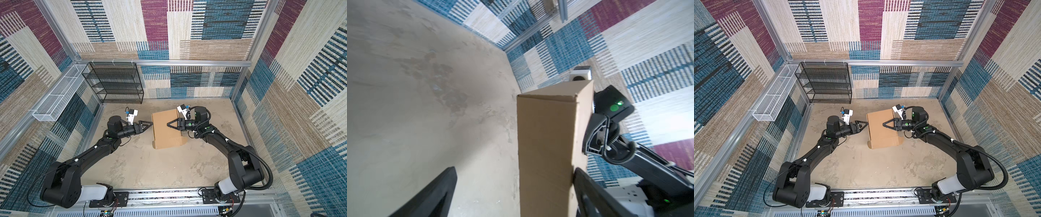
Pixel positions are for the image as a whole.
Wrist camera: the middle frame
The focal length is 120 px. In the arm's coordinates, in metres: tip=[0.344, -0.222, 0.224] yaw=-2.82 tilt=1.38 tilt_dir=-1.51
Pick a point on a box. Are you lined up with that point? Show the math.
Box: at (546, 142)
Going straight down, the gripper lands at: (400, 204)
Offset right in the image: about 0.010 m
Offset up in the image: about 0.020 m
Image right, in the arm's axes = (cos(yaw), sin(yaw)) = (cos(-2.82), sin(-2.82)) = (-0.949, -0.316)
Image up, in the arm's axes = (-sin(yaw), cos(yaw)) = (0.316, -0.949)
Move = offset right * image right + offset up * image up = 0.010 * (-0.949, -0.316) + 0.020 * (0.316, -0.949) = (-0.003, -0.022) m
Target = tip + move = (0.344, -0.222) + (-0.003, -0.022) = (0.341, -0.244) m
Distance to move = sqrt((-0.003)^2 + (-0.022)^2) = 0.022 m
Lined up (within 0.02 m)? 0.022 >= 0.02, so no
